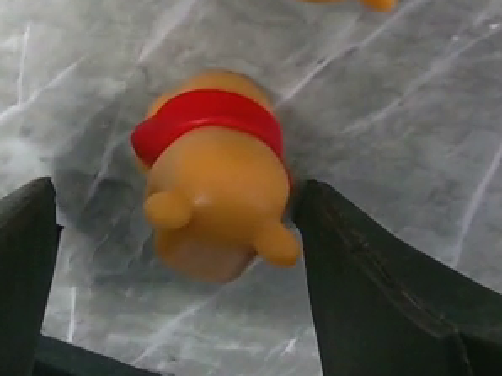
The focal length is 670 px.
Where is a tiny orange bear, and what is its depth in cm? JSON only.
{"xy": [209, 137], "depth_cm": 11.0}
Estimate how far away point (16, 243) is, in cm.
11.7
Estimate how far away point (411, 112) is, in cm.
14.1
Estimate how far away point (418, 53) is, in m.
0.14
